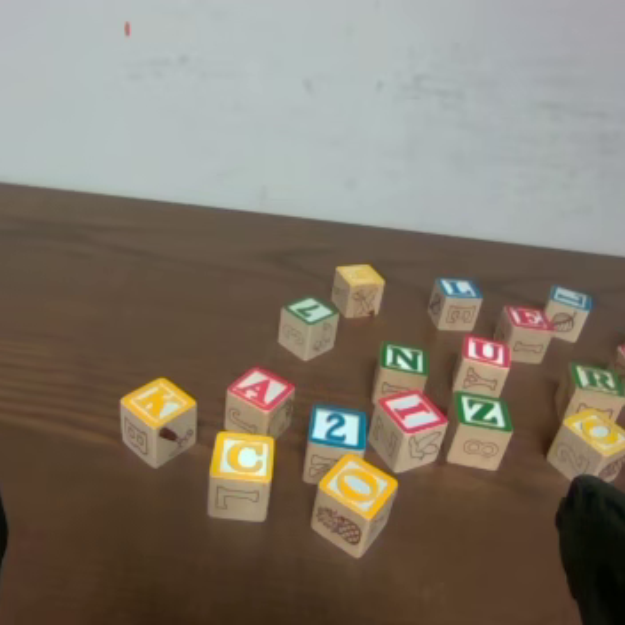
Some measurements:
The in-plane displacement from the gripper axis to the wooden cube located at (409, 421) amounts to 7.2cm to the right and 12.2cm down.
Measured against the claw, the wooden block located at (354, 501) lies right.
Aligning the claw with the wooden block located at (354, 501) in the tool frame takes 3.6cm to the right and 12.5cm down.
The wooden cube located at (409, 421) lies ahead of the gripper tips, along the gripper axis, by 18.3cm.
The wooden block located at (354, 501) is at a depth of 26.5cm.
